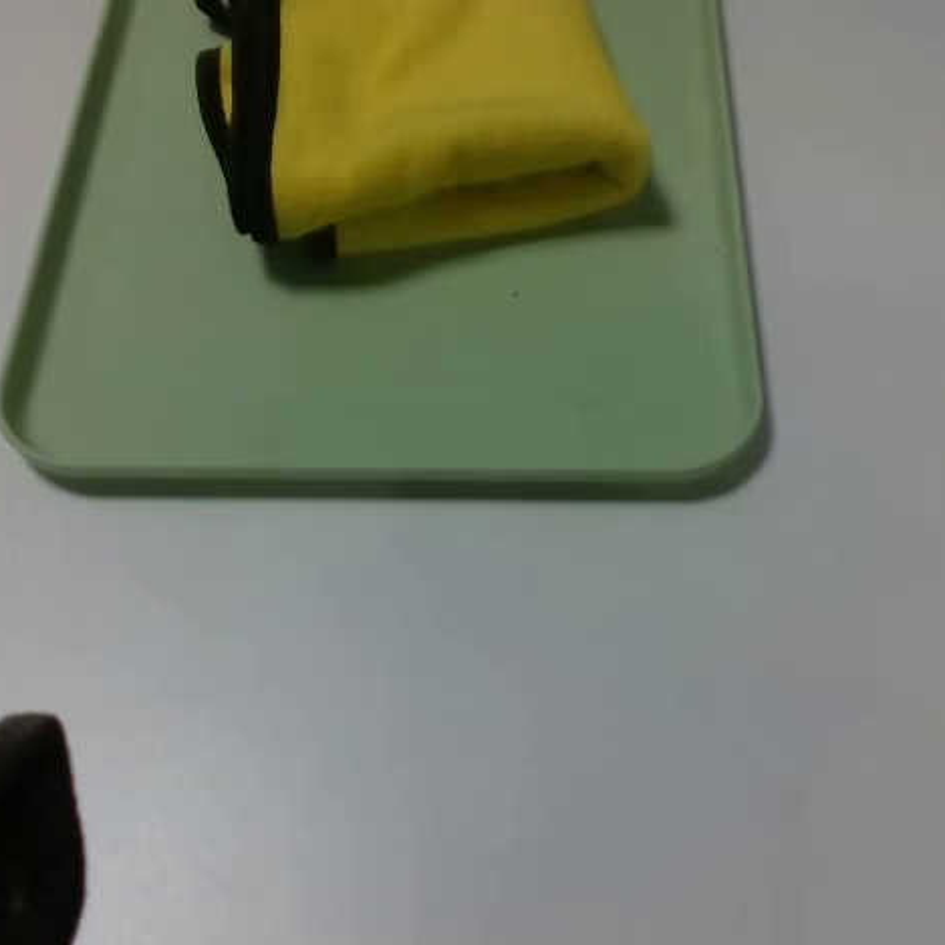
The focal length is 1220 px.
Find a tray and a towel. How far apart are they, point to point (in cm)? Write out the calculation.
Tray: pixel (577, 361), depth ≈ 45.4 cm
Towel: pixel (375, 125), depth ≈ 46.6 cm
Gap across the image ≈ 11.8 cm
Depth gap = 46.6 − 45.4 = 1.2 cm
Distance = √(gap across the image² + depth gap²) = √(11.8² + 1.2²) = 11.9 cm
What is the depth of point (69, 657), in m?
0.396
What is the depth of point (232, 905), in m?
0.356
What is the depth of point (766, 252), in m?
0.484
